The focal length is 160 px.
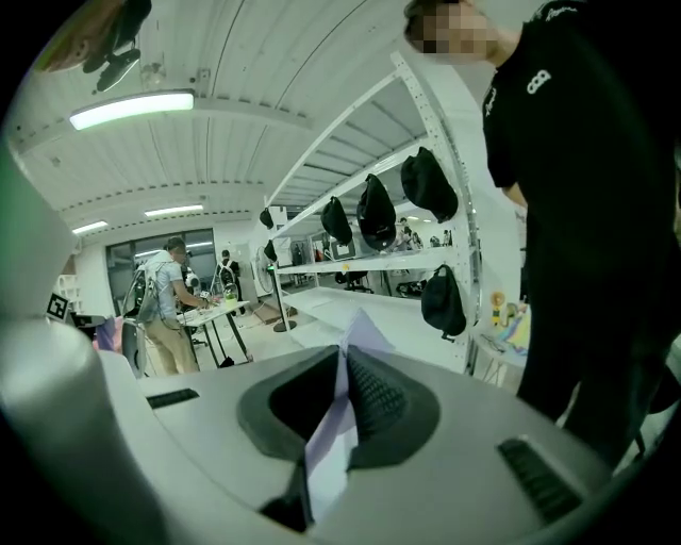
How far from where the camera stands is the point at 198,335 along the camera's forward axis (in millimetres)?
2299

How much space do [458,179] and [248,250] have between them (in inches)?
191.21

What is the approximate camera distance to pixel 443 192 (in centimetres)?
41.6

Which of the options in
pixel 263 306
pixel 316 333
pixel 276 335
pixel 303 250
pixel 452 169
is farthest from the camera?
pixel 303 250

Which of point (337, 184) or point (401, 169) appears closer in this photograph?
point (401, 169)

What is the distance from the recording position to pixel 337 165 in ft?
4.15

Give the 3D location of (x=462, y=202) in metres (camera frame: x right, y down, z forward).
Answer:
(0.377, -0.207, 0.414)

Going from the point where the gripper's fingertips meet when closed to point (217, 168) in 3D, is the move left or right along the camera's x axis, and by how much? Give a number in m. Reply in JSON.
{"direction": "left", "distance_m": 2.082}

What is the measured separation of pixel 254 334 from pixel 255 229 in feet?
11.06

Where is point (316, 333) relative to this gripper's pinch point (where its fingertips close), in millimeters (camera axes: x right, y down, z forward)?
(-299, 740, 1770)

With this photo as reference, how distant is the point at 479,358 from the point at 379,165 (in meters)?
0.95

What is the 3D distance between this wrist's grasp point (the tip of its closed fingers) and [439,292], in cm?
47.8

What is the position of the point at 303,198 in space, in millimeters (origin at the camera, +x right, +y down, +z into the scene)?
(-476, -887, 1905)

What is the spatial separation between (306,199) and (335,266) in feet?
4.55

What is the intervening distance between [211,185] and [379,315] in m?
3.60

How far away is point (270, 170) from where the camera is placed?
265.2cm

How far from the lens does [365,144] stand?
1001 mm

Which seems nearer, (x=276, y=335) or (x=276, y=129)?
(x=276, y=129)

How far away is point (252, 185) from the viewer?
2.91m

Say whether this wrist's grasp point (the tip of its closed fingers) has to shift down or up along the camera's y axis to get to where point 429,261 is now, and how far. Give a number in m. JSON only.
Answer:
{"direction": "up", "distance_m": 0.081}

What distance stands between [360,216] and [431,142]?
40.1 centimetres

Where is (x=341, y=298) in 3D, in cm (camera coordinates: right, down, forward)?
(-0.6, 30.0, 161.0)

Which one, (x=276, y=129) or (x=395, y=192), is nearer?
(x=395, y=192)

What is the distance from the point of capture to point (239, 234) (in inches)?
167.23

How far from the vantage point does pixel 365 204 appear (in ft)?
2.10

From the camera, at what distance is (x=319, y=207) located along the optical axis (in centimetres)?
100.0

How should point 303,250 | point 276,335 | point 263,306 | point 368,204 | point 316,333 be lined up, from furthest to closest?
point 303,250 > point 263,306 > point 276,335 > point 316,333 > point 368,204
